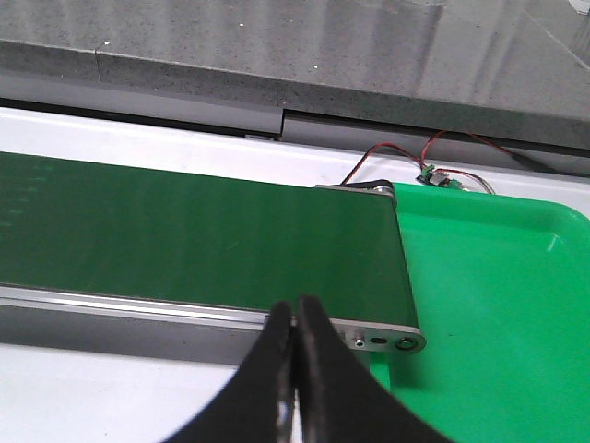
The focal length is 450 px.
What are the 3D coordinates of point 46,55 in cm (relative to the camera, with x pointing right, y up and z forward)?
(-28.7, 17.8, 51.9)

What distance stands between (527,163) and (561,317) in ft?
0.803

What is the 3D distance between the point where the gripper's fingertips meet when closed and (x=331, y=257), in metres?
0.242

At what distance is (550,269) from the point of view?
0.457 meters

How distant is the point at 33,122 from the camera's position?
566 millimetres

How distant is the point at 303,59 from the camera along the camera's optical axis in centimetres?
57.1

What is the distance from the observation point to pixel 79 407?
0.318 metres

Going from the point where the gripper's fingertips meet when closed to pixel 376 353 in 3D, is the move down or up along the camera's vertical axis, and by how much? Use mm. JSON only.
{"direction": "down", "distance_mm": 72}

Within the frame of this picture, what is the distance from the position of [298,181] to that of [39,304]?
0.302 metres

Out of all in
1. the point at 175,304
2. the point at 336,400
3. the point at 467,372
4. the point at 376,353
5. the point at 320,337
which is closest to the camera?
the point at 336,400

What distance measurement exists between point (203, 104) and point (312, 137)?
0.143 meters

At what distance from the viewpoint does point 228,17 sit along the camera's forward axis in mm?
655

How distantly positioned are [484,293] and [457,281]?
0.025 meters

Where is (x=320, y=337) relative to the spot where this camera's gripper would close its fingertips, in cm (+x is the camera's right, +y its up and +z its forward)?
(0.4, 0.6, -2.6)

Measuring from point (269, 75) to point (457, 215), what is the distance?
0.266m

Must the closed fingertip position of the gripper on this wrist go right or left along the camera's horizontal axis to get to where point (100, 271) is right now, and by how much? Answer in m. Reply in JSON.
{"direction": "left", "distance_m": 0.141}

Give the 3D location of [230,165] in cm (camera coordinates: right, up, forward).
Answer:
(-8.2, 5.6, 54.5)

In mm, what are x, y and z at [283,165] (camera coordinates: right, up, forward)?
(-19, 57, 553)

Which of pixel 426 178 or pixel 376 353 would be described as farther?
pixel 426 178

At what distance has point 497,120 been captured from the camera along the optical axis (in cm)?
53.7

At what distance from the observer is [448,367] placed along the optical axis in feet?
1.182

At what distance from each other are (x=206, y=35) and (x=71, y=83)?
0.579 feet

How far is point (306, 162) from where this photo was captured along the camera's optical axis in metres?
0.562

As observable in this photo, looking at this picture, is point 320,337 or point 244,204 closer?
point 320,337

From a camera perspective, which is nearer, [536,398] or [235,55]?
[536,398]

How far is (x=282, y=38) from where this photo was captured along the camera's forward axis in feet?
2.031

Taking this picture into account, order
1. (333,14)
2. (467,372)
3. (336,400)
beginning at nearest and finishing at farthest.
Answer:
(336,400)
(467,372)
(333,14)
